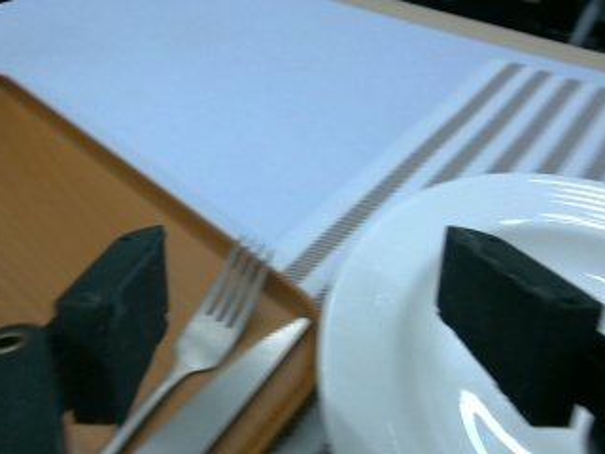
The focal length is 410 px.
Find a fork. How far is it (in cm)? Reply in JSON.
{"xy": [214, 328], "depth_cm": 18.6}
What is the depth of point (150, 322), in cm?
8.2
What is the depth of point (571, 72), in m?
0.335
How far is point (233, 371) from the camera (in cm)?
17.2
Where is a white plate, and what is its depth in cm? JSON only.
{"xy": [411, 400], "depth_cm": 14.9}
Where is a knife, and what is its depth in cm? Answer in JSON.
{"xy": [190, 434], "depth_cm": 15.6}
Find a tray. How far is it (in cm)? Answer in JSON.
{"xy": [2, 195], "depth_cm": 25.8}
